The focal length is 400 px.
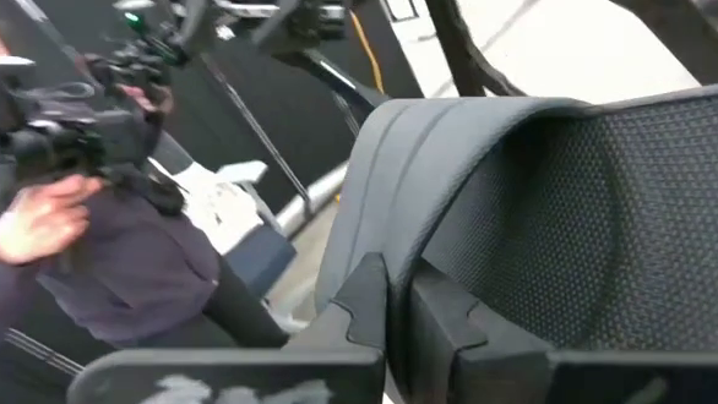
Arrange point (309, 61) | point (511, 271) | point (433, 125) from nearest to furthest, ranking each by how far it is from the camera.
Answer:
point (433, 125)
point (511, 271)
point (309, 61)

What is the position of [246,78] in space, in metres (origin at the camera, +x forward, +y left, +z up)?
(2.391, 0.688, 0.754)

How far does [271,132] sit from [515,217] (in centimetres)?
256.3

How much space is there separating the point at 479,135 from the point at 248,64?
99.04 inches

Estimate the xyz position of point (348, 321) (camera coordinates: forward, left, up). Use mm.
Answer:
(65, 2, -20)

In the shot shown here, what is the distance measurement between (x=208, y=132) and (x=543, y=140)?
2506 mm

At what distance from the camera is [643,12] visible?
398 millimetres

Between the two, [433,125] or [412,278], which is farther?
[433,125]

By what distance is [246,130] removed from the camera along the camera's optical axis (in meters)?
2.503

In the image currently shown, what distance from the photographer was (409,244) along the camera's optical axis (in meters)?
0.089

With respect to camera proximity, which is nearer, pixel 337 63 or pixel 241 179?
pixel 241 179

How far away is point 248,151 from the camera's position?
2546mm

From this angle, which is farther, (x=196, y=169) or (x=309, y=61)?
(x=196, y=169)

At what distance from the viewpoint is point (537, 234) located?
128 mm

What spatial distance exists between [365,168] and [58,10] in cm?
212.0

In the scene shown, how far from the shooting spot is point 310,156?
2744mm

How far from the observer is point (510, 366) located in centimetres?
4.3

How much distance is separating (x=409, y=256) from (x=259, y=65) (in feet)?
8.322

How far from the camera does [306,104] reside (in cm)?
261.1

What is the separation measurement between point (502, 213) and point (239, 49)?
2.477 meters

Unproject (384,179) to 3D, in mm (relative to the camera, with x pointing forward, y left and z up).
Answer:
(120, -8, 7)

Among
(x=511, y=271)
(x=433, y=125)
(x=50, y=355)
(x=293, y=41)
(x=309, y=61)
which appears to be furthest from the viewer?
(x=50, y=355)

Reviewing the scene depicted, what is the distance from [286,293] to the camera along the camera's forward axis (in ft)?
7.055
